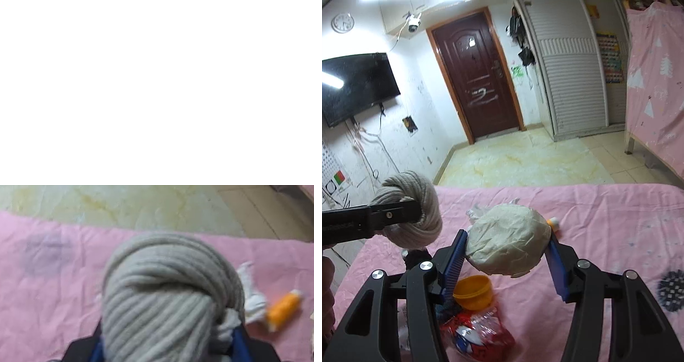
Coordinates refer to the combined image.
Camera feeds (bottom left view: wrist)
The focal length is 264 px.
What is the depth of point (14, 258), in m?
0.218
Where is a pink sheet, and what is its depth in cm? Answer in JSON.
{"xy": [5, 295], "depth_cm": 19.6}
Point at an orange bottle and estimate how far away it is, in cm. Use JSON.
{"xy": [284, 310], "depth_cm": 22.4}
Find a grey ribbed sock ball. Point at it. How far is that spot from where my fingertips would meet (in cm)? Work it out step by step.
Where the fingertips would meet: pixel (169, 326), depth ≈ 13.1 cm
Grey ribbed sock ball: pixel (163, 325), depth ≈ 9.2 cm
Ahead = object depth − fingertip depth = 9.2 − 13.1 = -3.9 cm
Right of the fingertips ≈ -0.2 cm
Down from the fingertips ≈ -1.1 cm
Straight-line distance = √(ahead² + right² + down²) = √((-3.9)² + (-0.2)² + (-1.1)²) = 4.1 cm
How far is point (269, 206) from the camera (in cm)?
157.4
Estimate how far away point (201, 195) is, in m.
1.518
